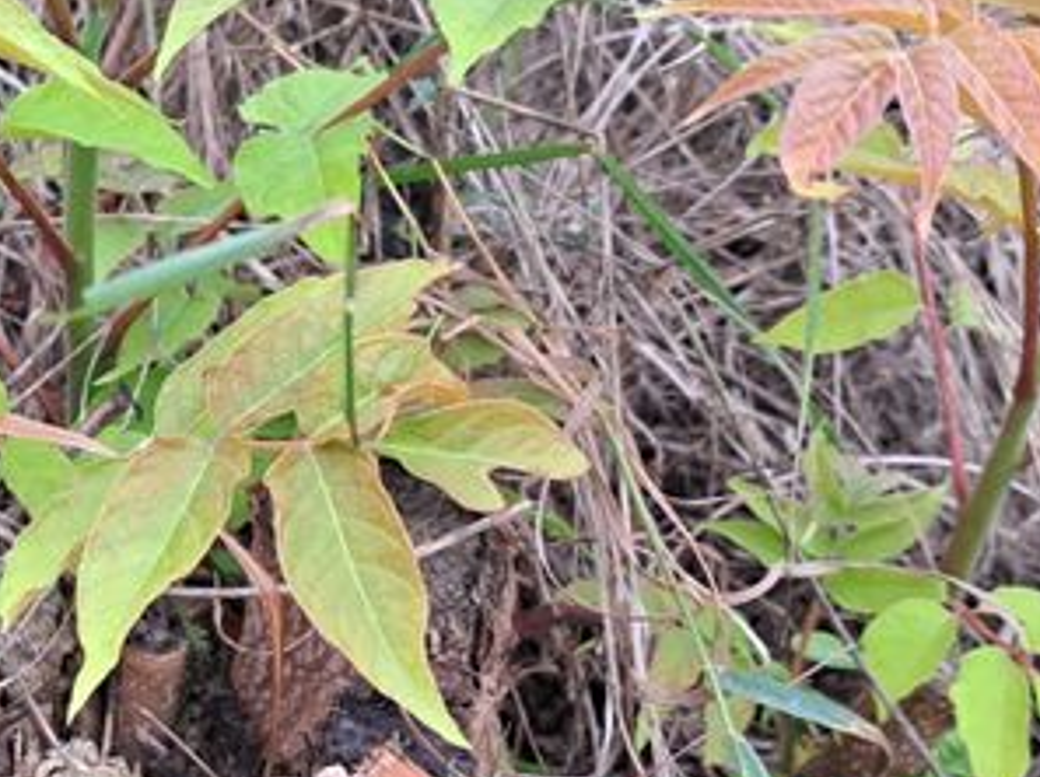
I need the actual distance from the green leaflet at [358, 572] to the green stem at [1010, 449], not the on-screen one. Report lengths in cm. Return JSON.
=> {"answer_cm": 26.2}
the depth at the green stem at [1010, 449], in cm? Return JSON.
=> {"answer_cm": 92.3}
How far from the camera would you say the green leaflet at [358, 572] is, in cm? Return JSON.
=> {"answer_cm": 77.2}
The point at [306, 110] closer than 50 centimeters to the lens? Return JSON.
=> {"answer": false}
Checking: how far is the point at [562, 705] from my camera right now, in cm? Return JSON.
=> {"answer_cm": 104.7}
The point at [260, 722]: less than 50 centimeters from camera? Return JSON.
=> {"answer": false}
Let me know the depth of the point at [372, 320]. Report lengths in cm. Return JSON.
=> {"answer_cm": 83.3}
